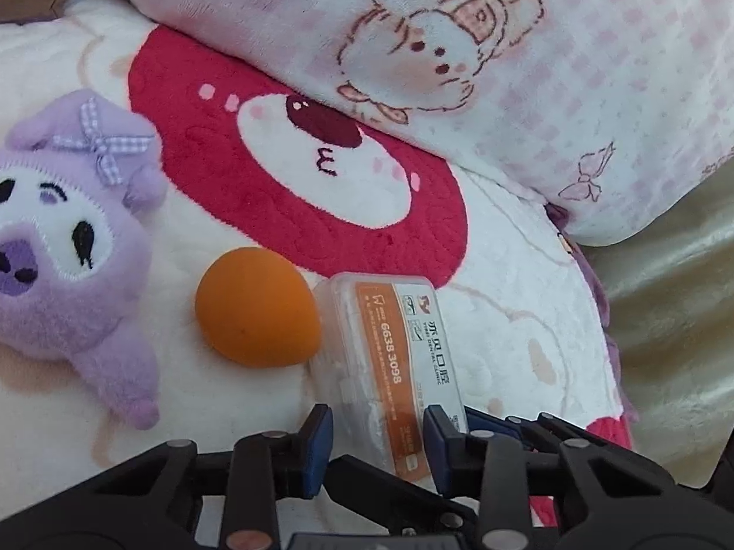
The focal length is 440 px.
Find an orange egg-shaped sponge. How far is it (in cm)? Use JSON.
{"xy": [254, 304], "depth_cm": 13.9}
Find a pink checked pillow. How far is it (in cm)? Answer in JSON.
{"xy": [599, 83], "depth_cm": 26.1}
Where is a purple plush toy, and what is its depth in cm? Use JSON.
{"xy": [34, 246], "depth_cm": 9.2}
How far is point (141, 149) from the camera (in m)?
0.128
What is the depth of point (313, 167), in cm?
21.5
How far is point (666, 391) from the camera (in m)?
0.547
